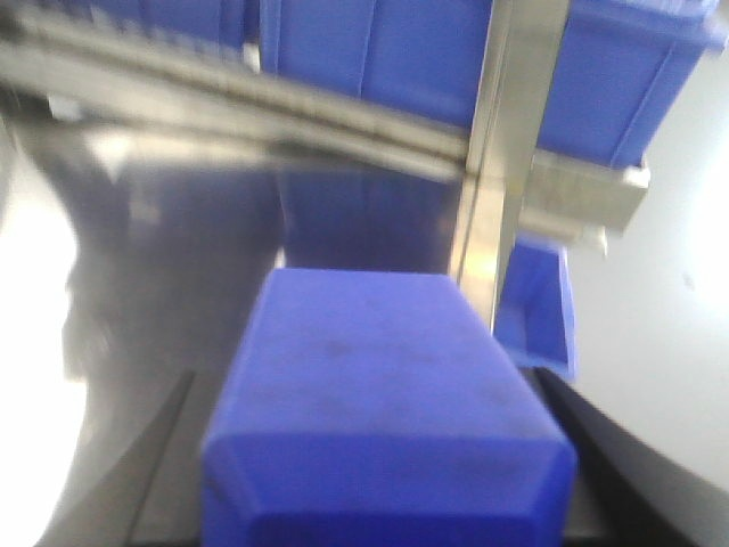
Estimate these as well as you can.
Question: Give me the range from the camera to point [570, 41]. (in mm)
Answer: 552 mm, roughly.

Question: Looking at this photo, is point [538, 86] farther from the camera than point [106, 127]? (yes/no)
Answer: No.

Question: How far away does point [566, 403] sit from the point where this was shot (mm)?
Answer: Around 101 mm.

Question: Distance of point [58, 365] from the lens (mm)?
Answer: About 371 mm from the camera.

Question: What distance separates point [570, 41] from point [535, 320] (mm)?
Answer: It's about 670 mm.

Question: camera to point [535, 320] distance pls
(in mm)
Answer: It's roughly 1111 mm from the lens.

